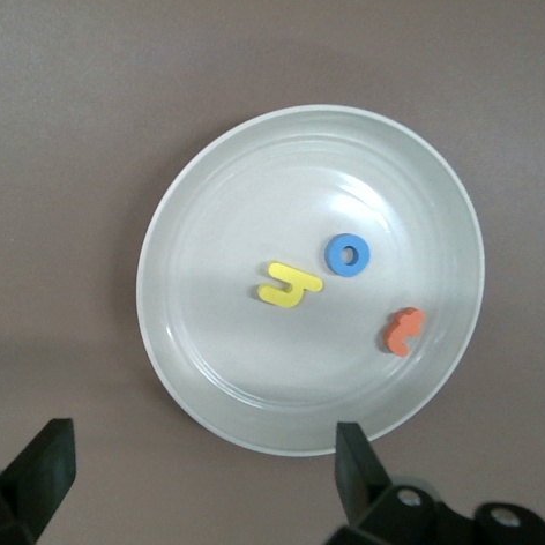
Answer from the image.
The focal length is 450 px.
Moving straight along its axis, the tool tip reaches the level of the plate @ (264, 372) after 4.3 inches.
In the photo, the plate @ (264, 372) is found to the right of the gripper.
